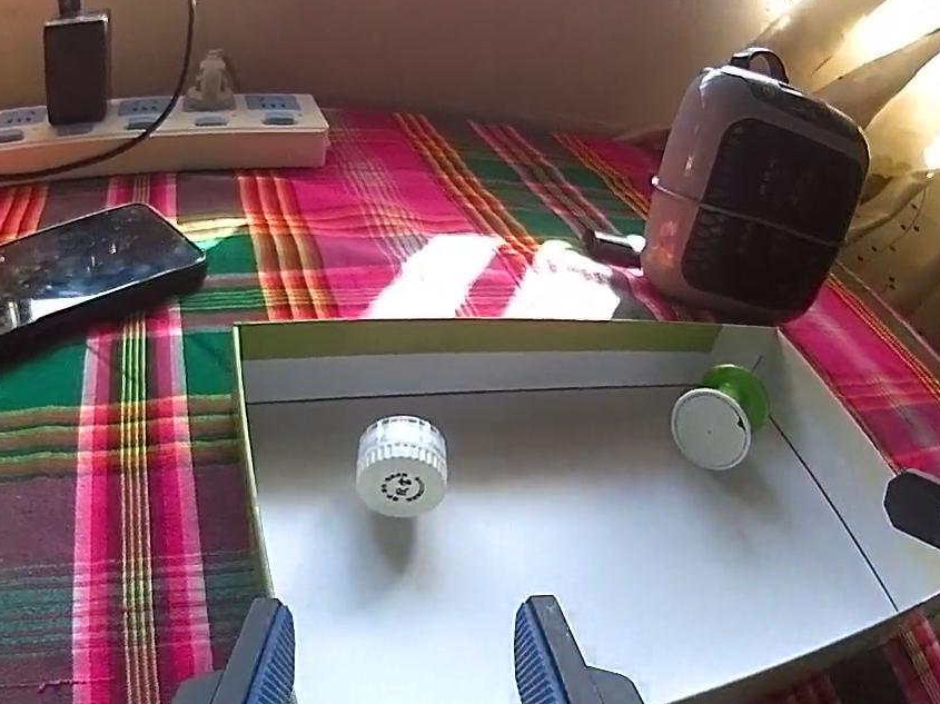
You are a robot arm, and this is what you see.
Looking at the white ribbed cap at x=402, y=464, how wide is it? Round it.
The true width of the white ribbed cap at x=402, y=464 is 3 centimeters.
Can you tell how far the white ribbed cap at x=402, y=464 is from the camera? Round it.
The depth of the white ribbed cap at x=402, y=464 is 20 centimeters.
